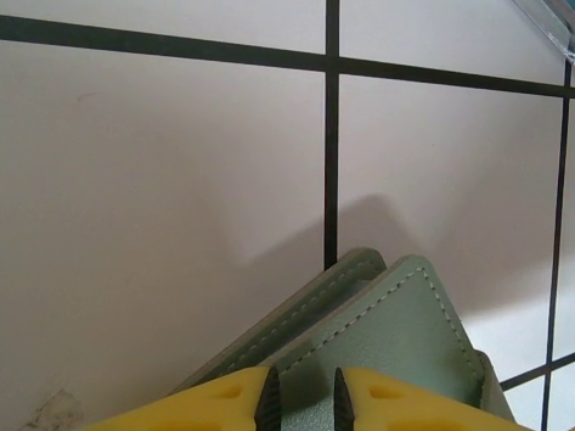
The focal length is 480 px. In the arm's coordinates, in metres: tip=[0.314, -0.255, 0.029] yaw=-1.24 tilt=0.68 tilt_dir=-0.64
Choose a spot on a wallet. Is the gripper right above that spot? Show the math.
Wallet: at (371, 314)
Going straight down, the gripper lands at: (296, 382)
Gap right in the image ≈ 0.017 m
Gap up in the image ≈ 0.011 m
Image right, in the arm's axes = (cos(yaw), sin(yaw)) = (cos(-1.24), sin(-1.24)) = (0.325, -0.946)
Image up, in the arm's axes = (-sin(yaw), cos(yaw)) = (0.946, 0.325)
Move = gap right · image right + gap up · image up = 0.017 · (0.325, -0.946) + 0.011 · (0.946, 0.325) = (0.016, -0.013) m
Goal = tip + move = (0.314, -0.255) + (0.016, -0.013) = (0.330, -0.268) m
Length of the move = √(0.016² + (-0.013)²) = 0.021 m
Lined up (within 0.02 m)? 0.021 ≥ 0.02, so no
